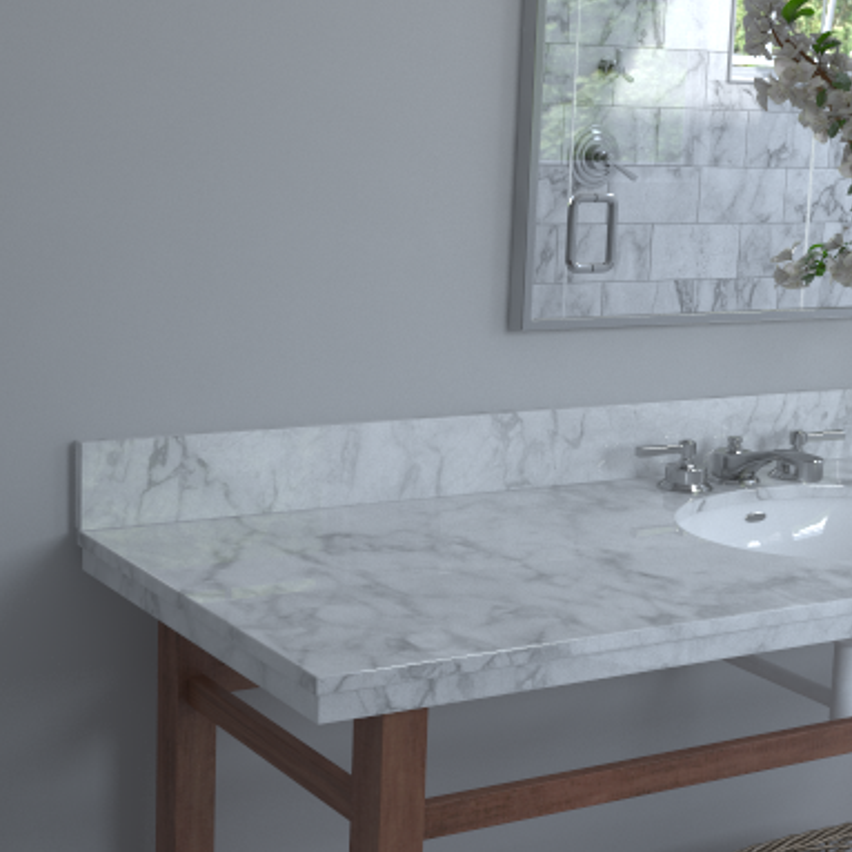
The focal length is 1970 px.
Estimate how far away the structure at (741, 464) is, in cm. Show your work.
Edges: (662, 472), (825, 462)
Actual span ≈ 23.4 cm
Span in the image = sqrt((825 - 662)^2 + (472 - 462)^2) = 163 px
Distance = focal length * actual span / span in the image = 1970 * 23.4 / 163 = 282.8 cm
